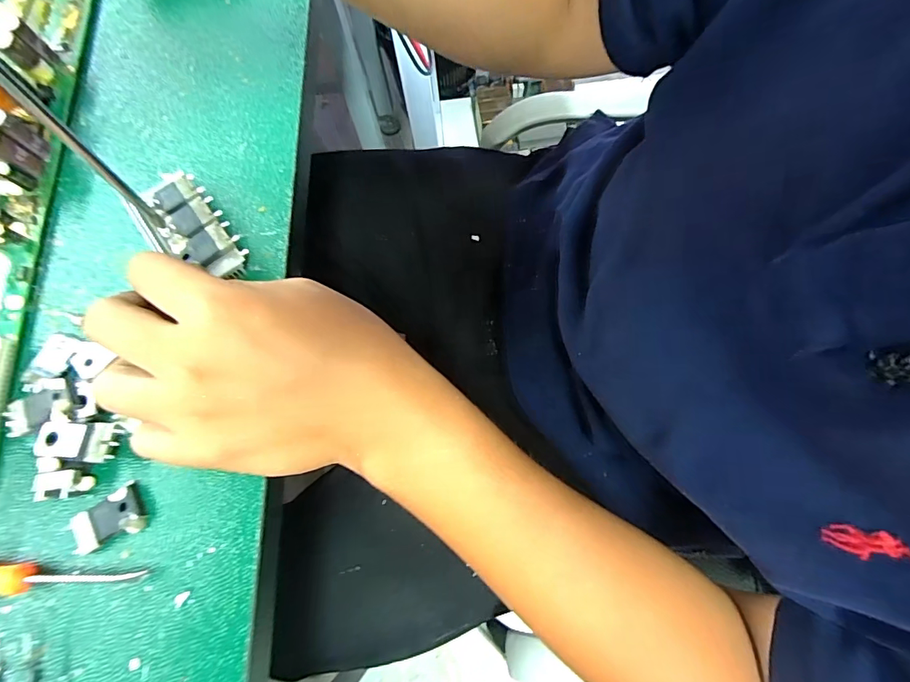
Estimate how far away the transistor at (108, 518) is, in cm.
19.1
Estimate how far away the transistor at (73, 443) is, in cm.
19.2
